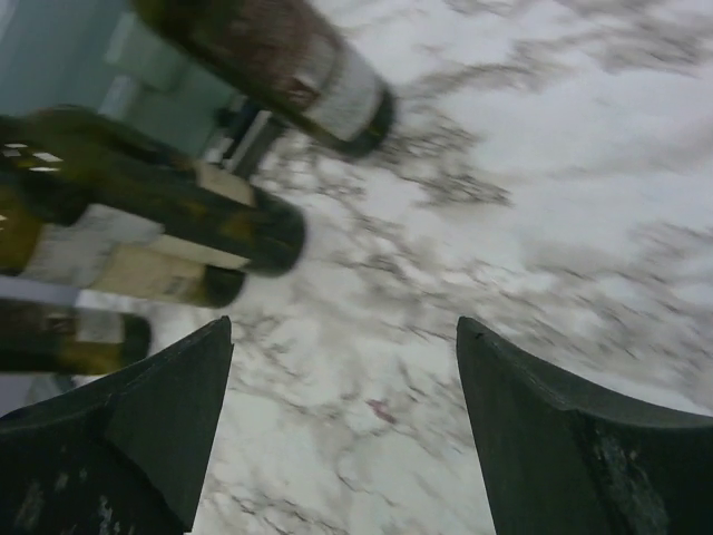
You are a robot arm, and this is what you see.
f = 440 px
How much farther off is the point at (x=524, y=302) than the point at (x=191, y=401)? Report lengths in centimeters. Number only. 16.1
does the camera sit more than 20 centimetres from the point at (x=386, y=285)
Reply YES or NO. YES.
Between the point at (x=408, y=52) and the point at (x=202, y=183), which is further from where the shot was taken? point at (x=408, y=52)
